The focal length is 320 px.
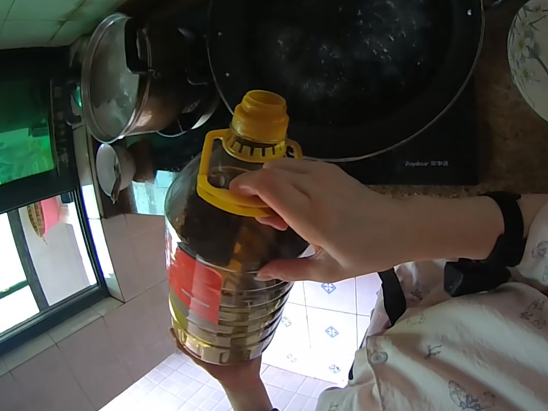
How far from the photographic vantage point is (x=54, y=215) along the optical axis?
5.017 ft

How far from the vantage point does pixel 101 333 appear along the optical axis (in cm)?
86.0

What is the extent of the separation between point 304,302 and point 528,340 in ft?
5.150

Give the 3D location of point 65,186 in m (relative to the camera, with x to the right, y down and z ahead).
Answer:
(-0.685, -0.059, 0.876)

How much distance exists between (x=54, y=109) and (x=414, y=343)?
1.095 m

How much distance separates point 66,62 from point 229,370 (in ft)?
3.206

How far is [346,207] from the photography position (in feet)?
0.690

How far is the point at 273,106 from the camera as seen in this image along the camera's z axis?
0.255 m

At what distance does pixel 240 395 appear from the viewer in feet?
1.309

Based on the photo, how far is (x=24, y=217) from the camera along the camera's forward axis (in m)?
1.517

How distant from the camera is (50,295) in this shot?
5.369ft

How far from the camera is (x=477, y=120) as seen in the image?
0.399 m

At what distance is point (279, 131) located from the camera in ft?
0.866

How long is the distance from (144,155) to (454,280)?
836 millimetres

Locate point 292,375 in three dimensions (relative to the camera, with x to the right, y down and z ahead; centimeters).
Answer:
(9.1, 106.3, 179.1)

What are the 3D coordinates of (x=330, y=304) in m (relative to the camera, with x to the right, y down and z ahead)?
(0.285, 0.519, 1.593)
